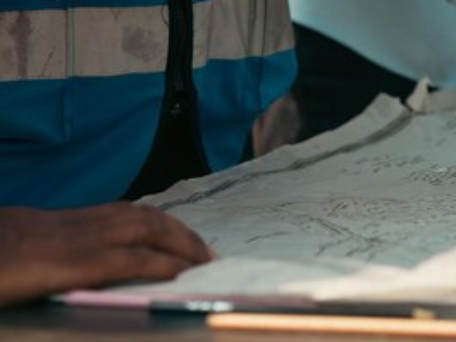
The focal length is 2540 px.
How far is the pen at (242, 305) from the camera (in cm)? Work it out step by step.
Edges: (51, 300), (427, 310)
Real size parallel to the image plane ≈ 23.1 cm
Apparent size = √((427 - 51)² + (310 - 300)²) = 376 px
Distance from the camera = focal length × real size / apparent size = 2540 × 23.1 / 376 = 156.0 cm
